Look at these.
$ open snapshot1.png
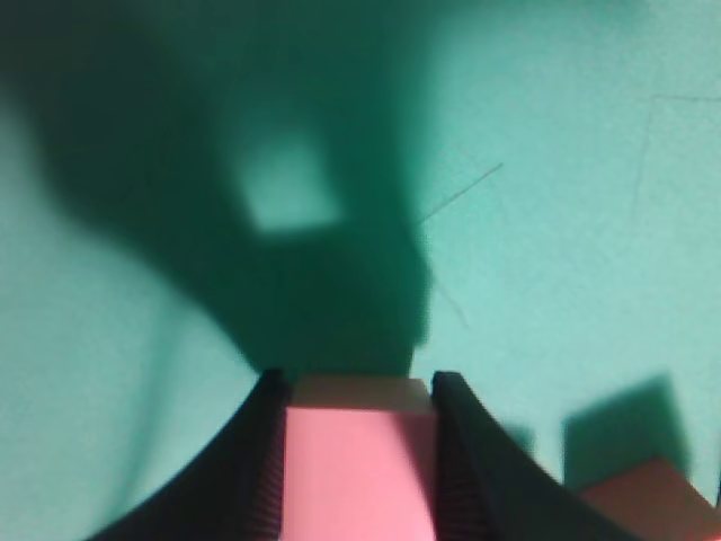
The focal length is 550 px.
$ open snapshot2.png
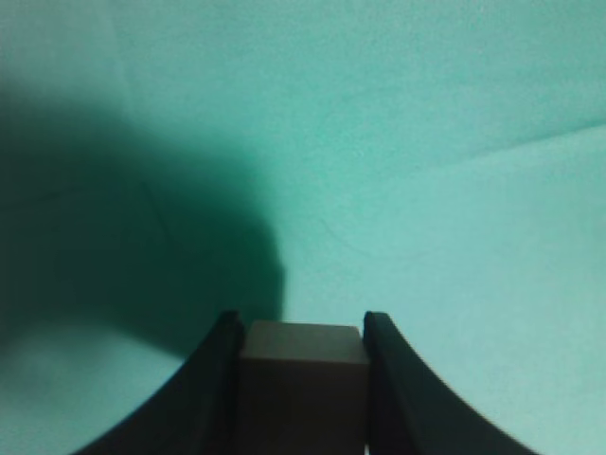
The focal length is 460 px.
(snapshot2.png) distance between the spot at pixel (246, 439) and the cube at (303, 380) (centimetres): 2
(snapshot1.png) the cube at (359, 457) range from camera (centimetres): 11
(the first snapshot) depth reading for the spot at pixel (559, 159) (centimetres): 13
